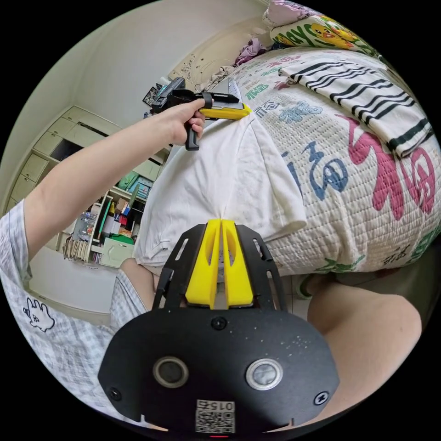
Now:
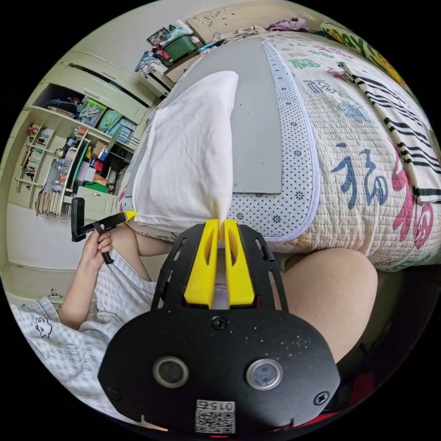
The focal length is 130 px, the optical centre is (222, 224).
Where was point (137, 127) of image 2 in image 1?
[153, 183]
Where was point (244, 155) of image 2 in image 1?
[202, 197]
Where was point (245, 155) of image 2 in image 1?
[203, 197]
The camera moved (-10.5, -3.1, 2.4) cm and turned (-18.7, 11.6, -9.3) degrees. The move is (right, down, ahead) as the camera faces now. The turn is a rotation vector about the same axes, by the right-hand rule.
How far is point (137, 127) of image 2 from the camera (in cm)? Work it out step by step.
Match in image 1: (153, 183)
Lens distortion: too large to triangulate
Depth by eye ≈ 159.7 cm
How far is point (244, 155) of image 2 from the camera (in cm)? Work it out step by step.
Match in image 1: (202, 197)
Lens distortion: too large to triangulate
Depth by eye ≈ 18.4 cm
